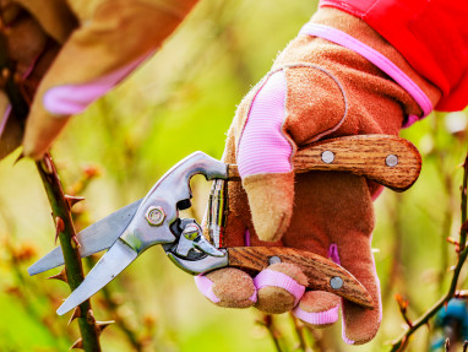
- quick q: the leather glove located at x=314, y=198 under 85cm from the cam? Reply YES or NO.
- YES
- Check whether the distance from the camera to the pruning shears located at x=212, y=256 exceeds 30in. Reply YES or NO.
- NO
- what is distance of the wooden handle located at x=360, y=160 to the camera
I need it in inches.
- 18.3in
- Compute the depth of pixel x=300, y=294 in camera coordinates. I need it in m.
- 0.454m
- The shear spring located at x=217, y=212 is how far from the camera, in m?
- 0.475m
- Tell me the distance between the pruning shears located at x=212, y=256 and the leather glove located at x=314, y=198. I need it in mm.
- 60mm
